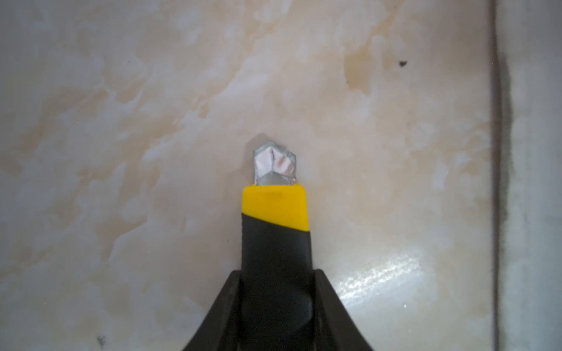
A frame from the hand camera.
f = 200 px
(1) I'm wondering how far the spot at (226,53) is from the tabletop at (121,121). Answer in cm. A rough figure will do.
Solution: 6
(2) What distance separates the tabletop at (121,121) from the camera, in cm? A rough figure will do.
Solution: 9
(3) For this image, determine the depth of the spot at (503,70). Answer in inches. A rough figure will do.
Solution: 4
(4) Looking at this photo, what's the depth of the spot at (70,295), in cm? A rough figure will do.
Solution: 10
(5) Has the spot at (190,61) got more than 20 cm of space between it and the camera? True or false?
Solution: False.
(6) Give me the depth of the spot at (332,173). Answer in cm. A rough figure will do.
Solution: 10
